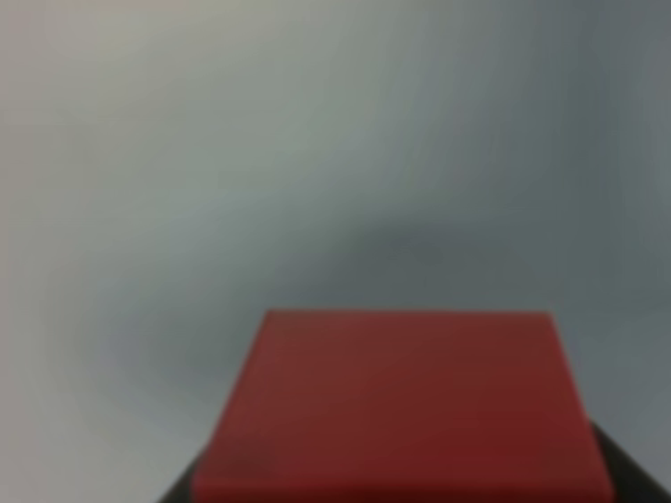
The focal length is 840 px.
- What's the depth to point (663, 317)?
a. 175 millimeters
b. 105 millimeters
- a
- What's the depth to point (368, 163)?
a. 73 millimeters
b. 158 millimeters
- b
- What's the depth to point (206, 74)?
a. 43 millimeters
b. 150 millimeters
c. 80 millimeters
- b
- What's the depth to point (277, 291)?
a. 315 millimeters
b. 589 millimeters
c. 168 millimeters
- c
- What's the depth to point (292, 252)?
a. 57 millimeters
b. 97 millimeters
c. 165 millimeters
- c
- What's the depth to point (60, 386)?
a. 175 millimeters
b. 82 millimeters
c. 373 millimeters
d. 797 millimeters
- a
